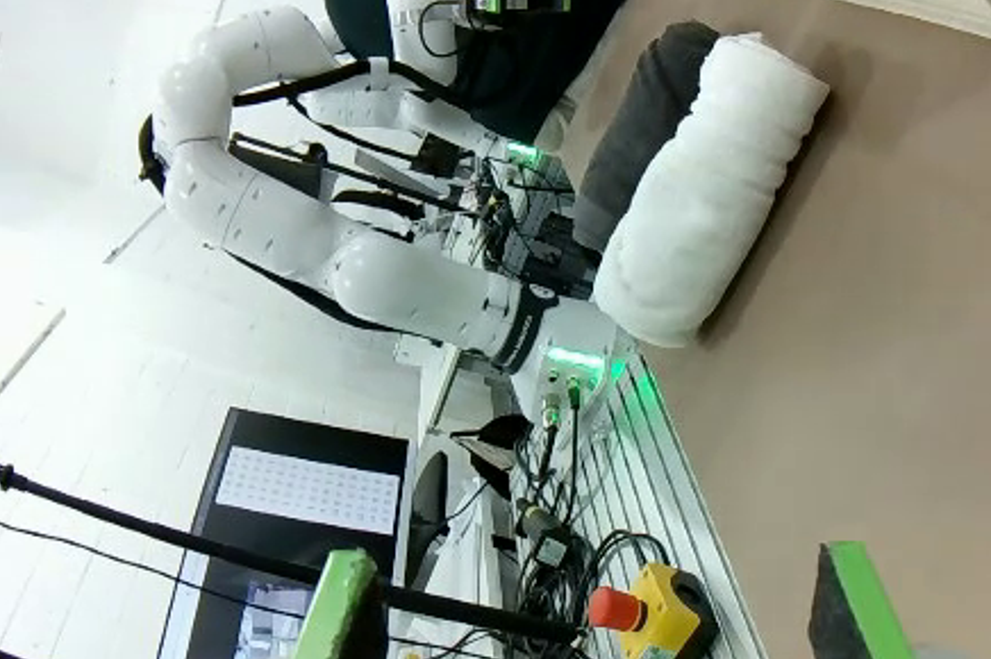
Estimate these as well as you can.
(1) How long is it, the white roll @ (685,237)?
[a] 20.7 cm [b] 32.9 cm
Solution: [a]
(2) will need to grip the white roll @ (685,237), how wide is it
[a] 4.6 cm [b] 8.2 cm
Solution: [b]
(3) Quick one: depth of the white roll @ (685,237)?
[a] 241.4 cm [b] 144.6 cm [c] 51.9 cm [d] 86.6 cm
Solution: [c]
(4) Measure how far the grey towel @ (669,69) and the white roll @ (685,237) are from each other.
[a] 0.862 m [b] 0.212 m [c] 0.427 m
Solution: [b]
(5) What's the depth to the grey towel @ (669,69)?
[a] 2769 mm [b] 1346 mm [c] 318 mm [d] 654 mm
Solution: [d]
